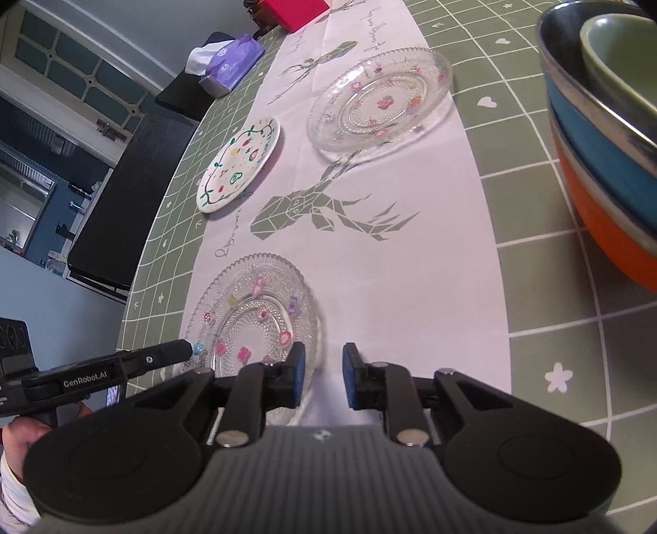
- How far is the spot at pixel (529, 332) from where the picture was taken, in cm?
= 11.9
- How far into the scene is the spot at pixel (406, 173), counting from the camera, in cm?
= 19.9
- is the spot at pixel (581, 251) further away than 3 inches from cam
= yes
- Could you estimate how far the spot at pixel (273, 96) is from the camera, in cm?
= 41.4
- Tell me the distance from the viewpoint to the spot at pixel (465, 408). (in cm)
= 6.4
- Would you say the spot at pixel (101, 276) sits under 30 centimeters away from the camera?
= no
